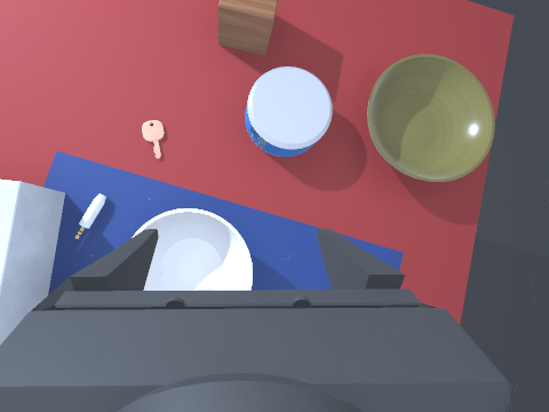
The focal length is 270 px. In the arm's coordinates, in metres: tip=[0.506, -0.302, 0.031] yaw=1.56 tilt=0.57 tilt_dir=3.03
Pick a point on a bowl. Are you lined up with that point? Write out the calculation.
Bowl: pixel (197, 253)
Spot straight below the gripper: (229, 232)
Error right in the image ≈ -0.032 m
Error up in the image ≈ -0.020 m
Image right, in the arm's axes = (cos(yaw), sin(yaw)) = (cos(1.56), sin(1.56)) = (0.011, 1.000)
Image up, in the arm's axes = (-sin(yaw), cos(yaw)) = (-1.000, 0.011)
Move = error right * image right + error up * image up = -0.032 * (0.011, 1.000) + (-0.020) * (-1.000, 0.011) = (0.020, -0.032) m
Target = tip + move = (0.506, -0.302) + (0.020, -0.032) = (0.526, -0.334) m
Distance to move = sqrt(0.020^2 + (-0.032)^2) = 0.038 m
Lined up (within 0.02 m)? 0.038 >= 0.02, so no
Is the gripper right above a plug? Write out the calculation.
Plug: pixel (90, 214)
Spot straight below the gripper: (229, 232)
Error right in the image ≈ -0.134 m
Error up in the image ≈ 0.019 m
Image right, in the arm's axes = (cos(yaw), sin(yaw)) = (cos(1.56), sin(1.56)) = (0.011, 1.000)
Image up, in the arm's axes = (-sin(yaw), cos(yaw)) = (-1.000, 0.011)
Move = error right * image right + error up * image up = -0.134 * (0.011, 1.000) + 0.019 * (-1.000, 0.011) = (-0.020, -0.134) m
Target = tip + move = (0.506, -0.302) + (-0.020, -0.134) = (0.486, -0.436) m
Distance to move = sqrt((-0.020)^2 + (-0.134)^2) = 0.135 m
Lined up (within 0.02 m)? 0.135 >= 0.02, so no
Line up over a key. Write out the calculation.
Key: pixel (153, 134)
Spot straight below the gripper: (229, 232)
Error right in the image ≈ -0.078 m
Error up in the image ≈ 0.102 m
Image right, in the arm's axes = (cos(yaw), sin(yaw)) = (cos(1.56), sin(1.56)) = (0.011, 1.000)
Image up, in the arm's axes = (-sin(yaw), cos(yaw)) = (-1.000, 0.011)
Move = error right * image right + error up * image up = -0.078 * (0.011, 1.000) + 0.102 * (-1.000, 0.011) = (-0.103, -0.077) m
Target = tip + move = (0.506, -0.302) + (-0.103, -0.077) = (0.403, -0.379) m
Distance to move = sqrt((-0.103)^2 + (-0.077)^2) = 0.129 m
Lined up to begin with (within 0.02 m)? 0.129 >= 0.02, so no
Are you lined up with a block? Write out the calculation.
Block: pixel (246, 24)
Spot straight below the gripper: (229, 232)
Error right in the image ≈ 0.017 m
Error up in the image ≈ 0.202 m
Image right, in the arm's axes = (cos(yaw), sin(yaw)) = (cos(1.56), sin(1.56)) = (0.011, 1.000)
Image up, in the arm's axes = (-sin(yaw), cos(yaw)) = (-1.000, 0.011)
Move = error right * image right + error up * image up = 0.017 * (0.011, 1.000) + 0.202 * (-1.000, 0.011) = (-0.202, 0.019) m
Target = tip + move = (0.506, -0.302) + (-0.202, 0.019) = (0.304, -0.283) m
Distance to move = sqrt((-0.202)^2 + 0.019^2) = 0.203 m
Lined up (within 0.02 m)? 0.203 >= 0.02, so no
